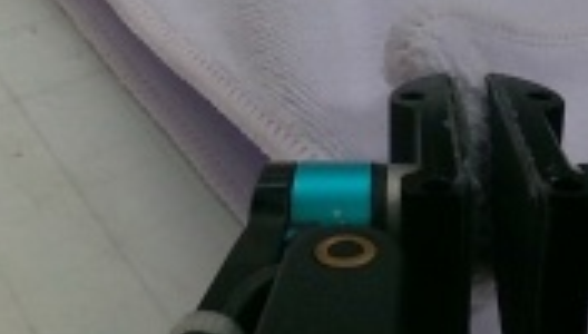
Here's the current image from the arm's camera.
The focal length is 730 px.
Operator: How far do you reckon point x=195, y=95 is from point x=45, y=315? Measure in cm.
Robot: 5.8
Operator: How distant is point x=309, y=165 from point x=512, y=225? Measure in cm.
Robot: 2.6
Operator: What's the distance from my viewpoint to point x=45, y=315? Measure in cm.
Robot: 14.2
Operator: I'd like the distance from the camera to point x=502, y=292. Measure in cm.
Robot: 9.0
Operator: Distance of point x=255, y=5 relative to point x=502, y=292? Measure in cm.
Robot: 11.9
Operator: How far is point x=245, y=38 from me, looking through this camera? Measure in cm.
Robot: 17.8
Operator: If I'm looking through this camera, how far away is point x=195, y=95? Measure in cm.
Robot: 17.2
